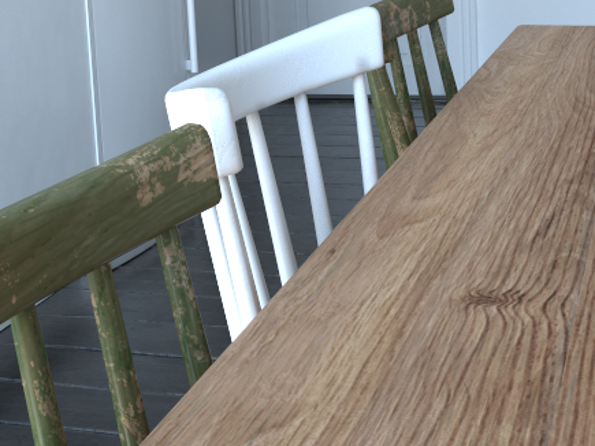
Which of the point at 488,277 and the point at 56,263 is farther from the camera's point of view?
the point at 488,277

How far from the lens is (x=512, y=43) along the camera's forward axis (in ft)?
5.72

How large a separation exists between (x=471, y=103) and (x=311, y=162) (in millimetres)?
264

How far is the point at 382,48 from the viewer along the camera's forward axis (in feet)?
3.91

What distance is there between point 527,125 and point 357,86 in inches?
7.0

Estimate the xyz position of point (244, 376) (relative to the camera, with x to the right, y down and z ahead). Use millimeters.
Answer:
(-28, 80, 655)

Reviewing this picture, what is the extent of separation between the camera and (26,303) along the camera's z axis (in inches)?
24.8

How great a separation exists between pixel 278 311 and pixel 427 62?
4392 millimetres

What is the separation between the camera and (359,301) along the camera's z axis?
0.76m

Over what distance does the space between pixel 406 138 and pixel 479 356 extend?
2.17ft

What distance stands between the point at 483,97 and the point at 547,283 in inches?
24.1

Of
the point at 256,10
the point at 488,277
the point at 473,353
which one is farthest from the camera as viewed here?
the point at 256,10

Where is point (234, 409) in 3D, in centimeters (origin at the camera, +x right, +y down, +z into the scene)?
(-3, 9, 62)

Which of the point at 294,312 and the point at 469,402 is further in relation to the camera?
the point at 294,312

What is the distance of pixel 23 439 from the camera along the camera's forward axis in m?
2.24

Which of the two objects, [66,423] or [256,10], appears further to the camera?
[256,10]

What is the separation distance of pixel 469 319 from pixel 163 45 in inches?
105

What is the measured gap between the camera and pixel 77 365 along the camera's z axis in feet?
8.36

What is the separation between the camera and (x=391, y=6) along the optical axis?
1.51 m

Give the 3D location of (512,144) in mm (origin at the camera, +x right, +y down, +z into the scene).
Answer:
(202, -74, 1140)

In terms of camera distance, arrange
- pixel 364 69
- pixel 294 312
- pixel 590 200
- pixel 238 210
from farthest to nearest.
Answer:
pixel 364 69 → pixel 238 210 → pixel 590 200 → pixel 294 312

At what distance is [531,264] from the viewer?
81 cm

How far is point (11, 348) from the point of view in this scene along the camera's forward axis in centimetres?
266
